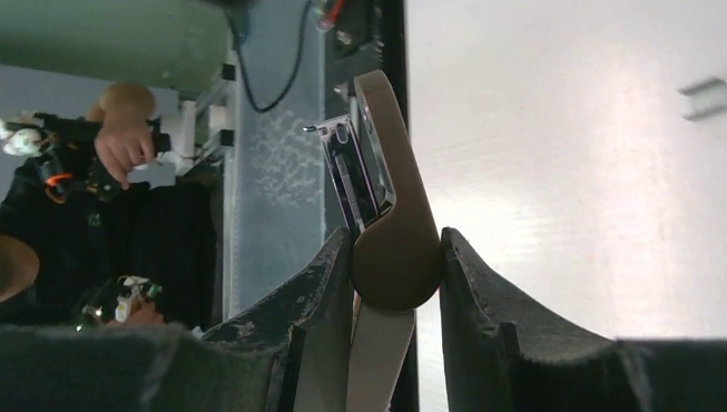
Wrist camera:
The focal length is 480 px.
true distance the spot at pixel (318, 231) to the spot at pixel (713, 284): 15.7 in
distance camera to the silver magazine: 5.4 in
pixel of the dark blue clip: no dark blue clip in this image
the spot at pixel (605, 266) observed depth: 9.2 in
